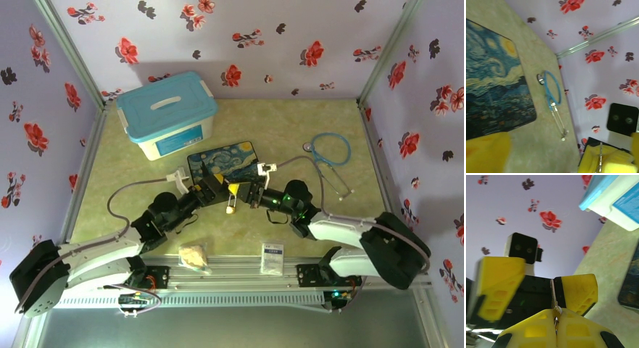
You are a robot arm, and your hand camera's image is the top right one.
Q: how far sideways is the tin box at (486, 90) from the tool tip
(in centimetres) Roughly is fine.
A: 12 to the left
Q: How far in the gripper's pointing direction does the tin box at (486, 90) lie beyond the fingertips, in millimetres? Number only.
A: 96
